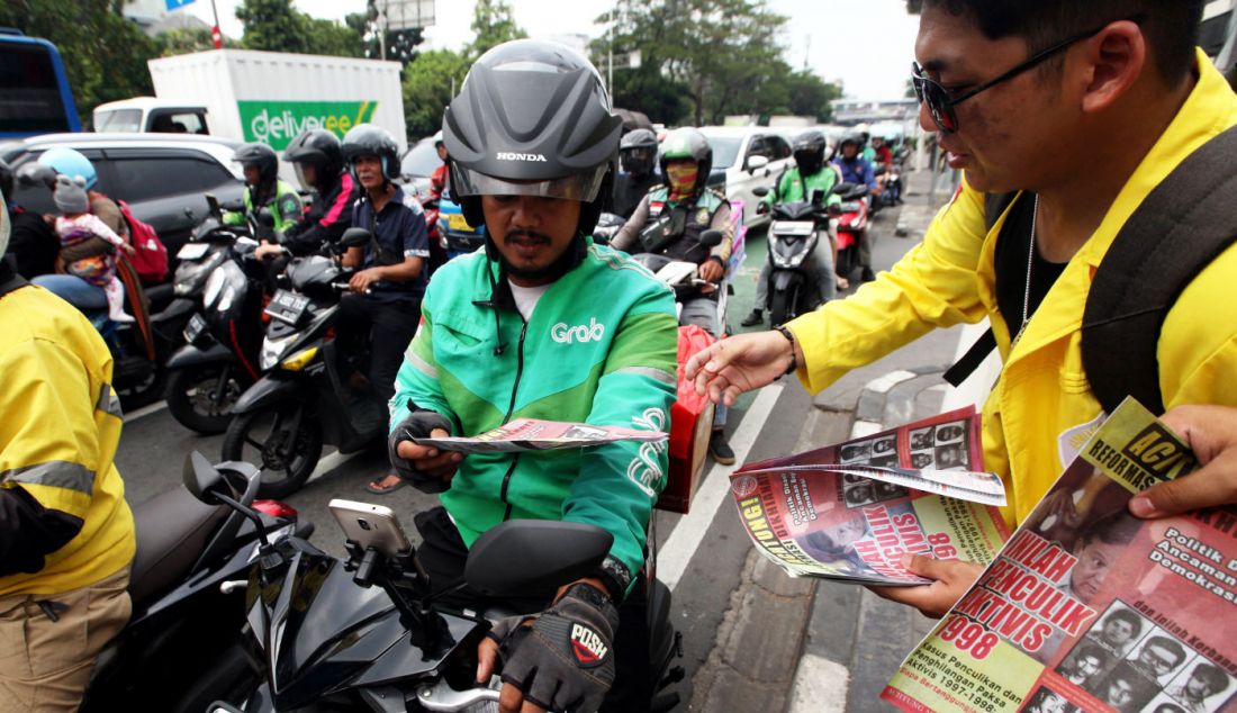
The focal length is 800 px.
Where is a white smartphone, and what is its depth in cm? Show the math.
Location: (370, 526)
Edges: (330, 503), (411, 549)
Size in the image = sqrt((411 - 330)^2 + (549 - 503)^2) = 93 px
Actual size ≈ 13.1 cm
Distance = focal length * actual size / size in the image = 800 * 13.1 / 93 = 112.7 cm
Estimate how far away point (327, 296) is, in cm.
309.5
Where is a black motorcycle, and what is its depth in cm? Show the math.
Location: (305, 381)
Edges: (282, 495), (346, 231)
Size in the image = sqrt((346 - 282)^2 + (495 - 231)^2) = 272 px
Actual size ≈ 102.0 cm
Distance = focal length * actual size / size in the image = 800 * 102.0 / 272 = 300.0 cm
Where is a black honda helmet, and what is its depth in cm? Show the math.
Location: (532, 129)
Edges: (450, 105), (616, 156)
Size in the image = sqrt((616 - 450)^2 + (156 - 105)^2) = 174 px
Actual size ≈ 25.7 cm
Distance = focal length * actual size / size in the image = 800 * 25.7 / 174 = 118.2 cm
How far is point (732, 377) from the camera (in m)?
1.288
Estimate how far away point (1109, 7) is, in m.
0.865
